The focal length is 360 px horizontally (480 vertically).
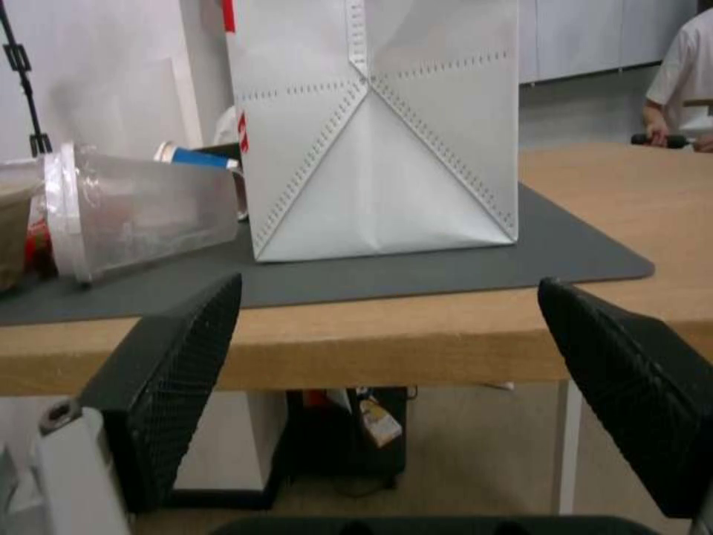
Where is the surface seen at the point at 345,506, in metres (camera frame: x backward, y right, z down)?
(-1.065, -0.041, 0.527)

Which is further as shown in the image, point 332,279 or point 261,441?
point 261,441

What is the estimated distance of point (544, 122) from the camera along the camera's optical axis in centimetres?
263.8

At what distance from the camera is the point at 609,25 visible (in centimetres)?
214.4

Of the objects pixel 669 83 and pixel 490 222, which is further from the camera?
pixel 669 83

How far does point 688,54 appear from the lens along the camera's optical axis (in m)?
1.415

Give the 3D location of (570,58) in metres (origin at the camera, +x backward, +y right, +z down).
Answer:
(-2.215, 1.303, -0.976)

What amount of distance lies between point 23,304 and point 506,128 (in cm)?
37.2

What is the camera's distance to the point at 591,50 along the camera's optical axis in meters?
2.188

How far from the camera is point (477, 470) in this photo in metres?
1.118

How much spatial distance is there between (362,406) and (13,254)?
1056 mm

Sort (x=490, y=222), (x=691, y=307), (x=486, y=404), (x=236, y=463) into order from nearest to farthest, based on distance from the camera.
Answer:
1. (x=691, y=307)
2. (x=490, y=222)
3. (x=236, y=463)
4. (x=486, y=404)

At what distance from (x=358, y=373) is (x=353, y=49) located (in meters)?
0.162

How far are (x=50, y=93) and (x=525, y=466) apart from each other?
1517 mm

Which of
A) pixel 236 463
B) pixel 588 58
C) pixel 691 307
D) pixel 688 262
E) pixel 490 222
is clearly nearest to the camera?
pixel 691 307

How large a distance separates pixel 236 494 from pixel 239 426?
0.186 metres

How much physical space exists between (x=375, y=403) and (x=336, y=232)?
107.3 cm

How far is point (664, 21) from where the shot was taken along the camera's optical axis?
210.0 centimetres

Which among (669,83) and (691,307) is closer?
(691,307)

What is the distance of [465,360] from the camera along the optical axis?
158mm

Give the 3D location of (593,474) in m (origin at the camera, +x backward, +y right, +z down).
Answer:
(-1.054, 0.684, 0.452)

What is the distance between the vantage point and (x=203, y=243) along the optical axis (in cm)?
35.0

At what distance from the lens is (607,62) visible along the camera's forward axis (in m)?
2.188
